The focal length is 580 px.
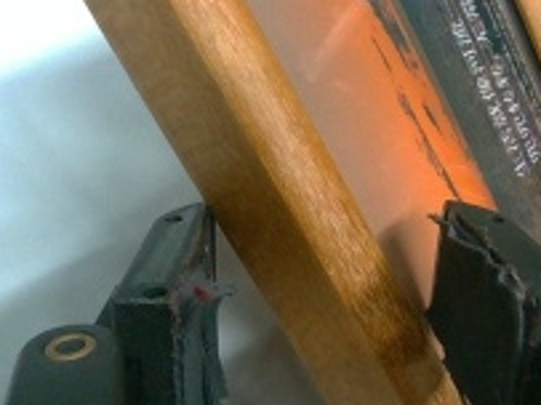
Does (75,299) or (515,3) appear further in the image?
(515,3)

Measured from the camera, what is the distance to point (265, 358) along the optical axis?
0.141 metres

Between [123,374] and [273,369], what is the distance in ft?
0.265

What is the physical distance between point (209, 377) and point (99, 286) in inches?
2.42

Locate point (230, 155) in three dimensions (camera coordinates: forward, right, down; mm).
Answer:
(86, -6, -7)

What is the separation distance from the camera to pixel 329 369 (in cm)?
9.5

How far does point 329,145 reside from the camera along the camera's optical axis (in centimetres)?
10.0

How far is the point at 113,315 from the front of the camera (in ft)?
0.234

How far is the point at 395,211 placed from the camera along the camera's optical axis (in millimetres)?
106

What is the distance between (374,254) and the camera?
0.294ft

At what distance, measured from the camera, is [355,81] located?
0.351 ft

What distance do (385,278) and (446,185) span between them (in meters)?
0.040

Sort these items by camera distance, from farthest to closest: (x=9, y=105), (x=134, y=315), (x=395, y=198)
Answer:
(x=9, y=105)
(x=395, y=198)
(x=134, y=315)

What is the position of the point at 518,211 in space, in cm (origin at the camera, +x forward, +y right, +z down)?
(14.9, 6.4, 0.3)

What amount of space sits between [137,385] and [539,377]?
5.1 cm

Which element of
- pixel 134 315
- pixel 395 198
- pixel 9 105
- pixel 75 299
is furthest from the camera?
pixel 9 105

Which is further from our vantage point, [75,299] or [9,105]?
[9,105]

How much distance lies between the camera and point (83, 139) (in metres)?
0.157

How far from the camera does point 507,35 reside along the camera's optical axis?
0.155 metres

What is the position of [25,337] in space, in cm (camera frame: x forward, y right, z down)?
(12.4, -5.3, 2.9)

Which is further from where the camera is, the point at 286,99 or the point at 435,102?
the point at 435,102

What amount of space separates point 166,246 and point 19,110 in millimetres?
91

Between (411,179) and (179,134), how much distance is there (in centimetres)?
4.8
